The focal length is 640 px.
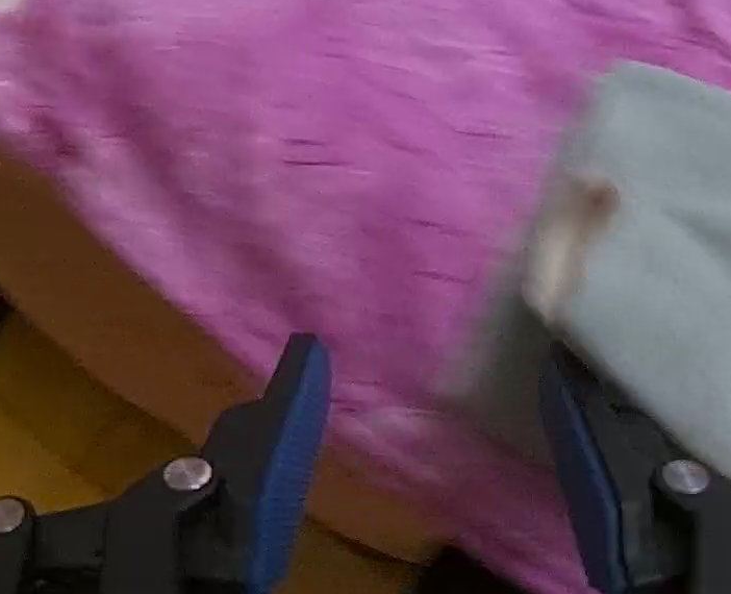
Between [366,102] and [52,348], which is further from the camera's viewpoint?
[52,348]

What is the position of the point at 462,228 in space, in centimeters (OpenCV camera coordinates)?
(2.6, -1.8, 16.6)

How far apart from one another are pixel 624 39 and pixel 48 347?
69.7 cm

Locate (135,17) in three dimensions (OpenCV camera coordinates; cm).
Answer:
(-8.8, -10.0, 21.1)

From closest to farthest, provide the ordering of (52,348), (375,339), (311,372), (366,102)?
(311,372) < (375,339) < (366,102) < (52,348)

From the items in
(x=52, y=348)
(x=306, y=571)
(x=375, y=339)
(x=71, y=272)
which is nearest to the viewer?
(x=375, y=339)

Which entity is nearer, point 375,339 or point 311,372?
point 311,372

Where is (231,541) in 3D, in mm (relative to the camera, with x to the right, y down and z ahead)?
(-17, 31, 74)

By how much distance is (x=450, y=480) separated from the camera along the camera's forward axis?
0.493 ft

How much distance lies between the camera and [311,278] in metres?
0.171

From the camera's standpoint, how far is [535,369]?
5.68 inches

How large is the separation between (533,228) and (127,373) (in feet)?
1.187

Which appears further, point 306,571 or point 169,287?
point 306,571

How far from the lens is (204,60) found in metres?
0.200

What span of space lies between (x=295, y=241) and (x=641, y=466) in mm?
117

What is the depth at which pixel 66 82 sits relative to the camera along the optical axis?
221 millimetres

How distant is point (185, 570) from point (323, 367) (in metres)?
0.050

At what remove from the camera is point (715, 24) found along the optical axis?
0.213 meters

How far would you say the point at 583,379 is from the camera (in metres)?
0.100

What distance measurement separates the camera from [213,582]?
2.74 inches

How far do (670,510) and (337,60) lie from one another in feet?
0.559

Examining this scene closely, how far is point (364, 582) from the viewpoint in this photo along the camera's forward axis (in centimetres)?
57.9

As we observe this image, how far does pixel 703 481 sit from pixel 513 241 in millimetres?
98
